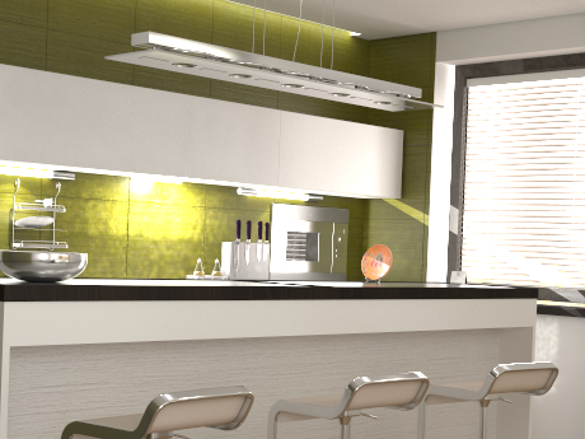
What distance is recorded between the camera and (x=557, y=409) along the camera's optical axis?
245 inches

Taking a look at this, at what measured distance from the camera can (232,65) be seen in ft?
14.7

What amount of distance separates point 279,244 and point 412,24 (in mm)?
1557

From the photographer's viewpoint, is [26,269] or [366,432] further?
[366,432]

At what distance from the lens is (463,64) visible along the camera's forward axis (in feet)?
23.1

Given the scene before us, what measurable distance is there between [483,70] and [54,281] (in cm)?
370

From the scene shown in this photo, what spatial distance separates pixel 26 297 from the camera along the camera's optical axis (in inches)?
144

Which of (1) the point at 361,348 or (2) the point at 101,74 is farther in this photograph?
(2) the point at 101,74

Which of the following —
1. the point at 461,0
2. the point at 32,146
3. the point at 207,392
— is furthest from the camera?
the point at 461,0

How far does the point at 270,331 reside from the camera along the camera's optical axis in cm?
439

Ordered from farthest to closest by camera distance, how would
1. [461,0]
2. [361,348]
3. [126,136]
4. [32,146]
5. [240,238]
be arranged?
[240,238]
[461,0]
[126,136]
[32,146]
[361,348]

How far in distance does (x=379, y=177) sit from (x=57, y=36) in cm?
217

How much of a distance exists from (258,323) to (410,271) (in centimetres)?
287

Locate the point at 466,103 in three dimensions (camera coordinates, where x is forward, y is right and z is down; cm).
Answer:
(706, 109, -73)

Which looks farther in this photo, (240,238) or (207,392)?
(240,238)

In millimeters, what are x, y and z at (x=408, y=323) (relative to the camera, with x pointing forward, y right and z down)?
(4952, 514, 461)

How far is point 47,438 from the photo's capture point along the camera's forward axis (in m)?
3.96

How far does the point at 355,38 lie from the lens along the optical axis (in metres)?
7.33

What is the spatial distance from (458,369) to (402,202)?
1.84 meters

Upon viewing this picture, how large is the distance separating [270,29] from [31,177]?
1.83 m

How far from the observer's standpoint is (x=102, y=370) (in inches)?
162

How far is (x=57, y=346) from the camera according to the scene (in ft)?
13.1

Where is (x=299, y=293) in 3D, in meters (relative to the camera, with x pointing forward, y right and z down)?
(4.49, 0.03, 0.29)
